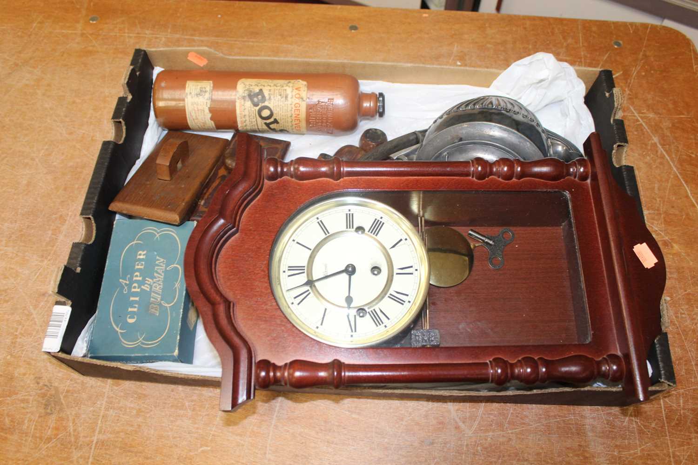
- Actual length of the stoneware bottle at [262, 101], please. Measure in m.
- Roughly 0.284 m.
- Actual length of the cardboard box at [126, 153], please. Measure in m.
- Roughly 0.653 m.
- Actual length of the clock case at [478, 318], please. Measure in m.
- Roughly 0.476 m.
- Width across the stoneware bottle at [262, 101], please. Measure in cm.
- Around 7.0 cm, I'd say.
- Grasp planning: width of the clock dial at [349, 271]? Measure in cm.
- Just about 15.8 cm.
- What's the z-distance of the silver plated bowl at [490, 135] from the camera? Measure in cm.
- The camera is 85.3 cm from the silver plated bowl at [490, 135].
